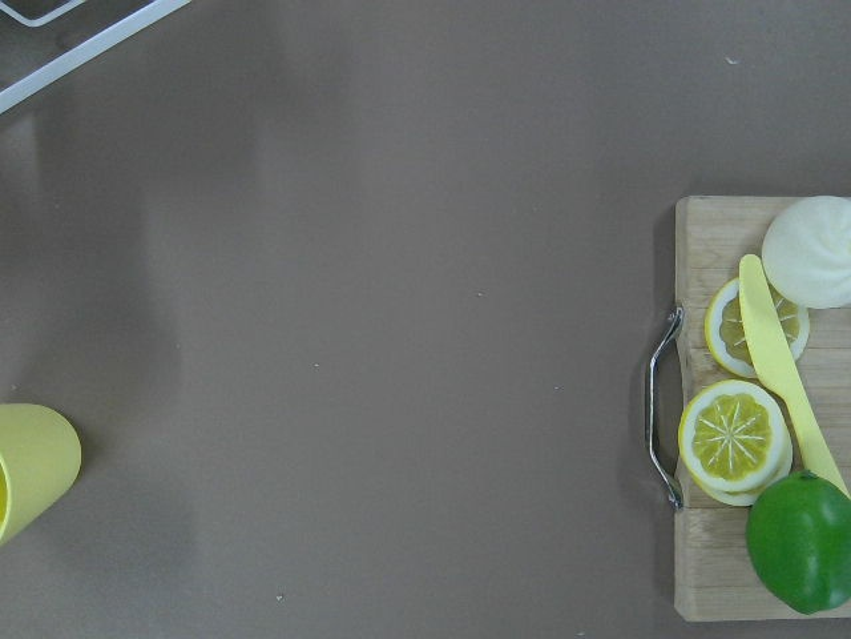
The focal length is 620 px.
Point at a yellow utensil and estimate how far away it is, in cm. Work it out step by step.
Position in the image: (775, 366)
Endpoints: (765, 386), (798, 374)
Size in the image = sqrt((798 - 765)^2 + (386 - 374)^2) = 35 px
Actual size ≈ 1.9 cm
Distance = focal length * actual size / size in the image = 620 * 1.9 / 35 = 33.7 cm
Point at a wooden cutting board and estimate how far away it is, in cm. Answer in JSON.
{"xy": [720, 229], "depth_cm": 34.5}
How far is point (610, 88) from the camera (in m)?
0.36
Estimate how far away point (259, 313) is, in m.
0.35
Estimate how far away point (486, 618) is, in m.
0.36
